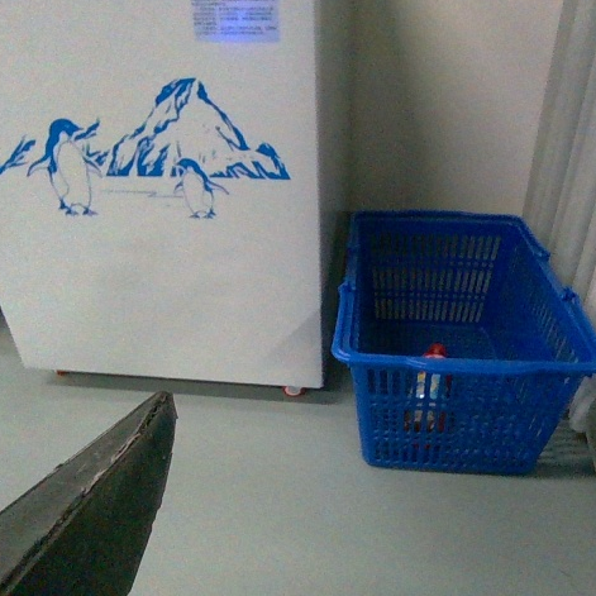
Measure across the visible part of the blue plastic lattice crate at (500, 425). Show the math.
Actual span: about 45.5 cm
Edge pixels: (464, 472), (480, 215)
Span in the image = sqrt((480 - 464)^2 + (472 - 215)^2) = 257 px
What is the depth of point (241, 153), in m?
0.64
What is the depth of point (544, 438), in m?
0.70
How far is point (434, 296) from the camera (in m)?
1.01
